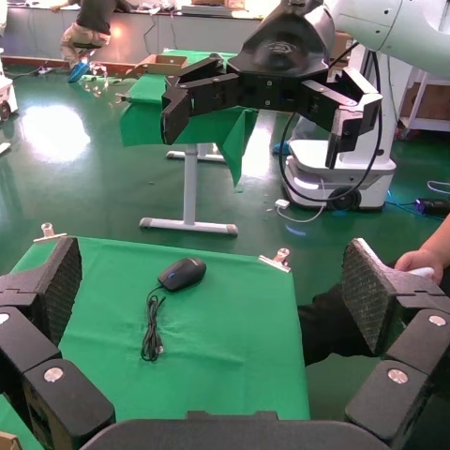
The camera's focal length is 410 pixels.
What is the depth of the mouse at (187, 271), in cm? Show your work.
True span: about 10.8 cm
Edge pixels: (160, 285), (204, 263)
Apparent span = sqrt((204 - 160)^2 + (285 - 263)^2) = 49 px
Distance from the camera = focal length * true span / apparent span = 410 * 10.8 / 49 = 90.4 cm
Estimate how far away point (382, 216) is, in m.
2.220
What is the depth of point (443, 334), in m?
0.097
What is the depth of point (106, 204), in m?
2.233
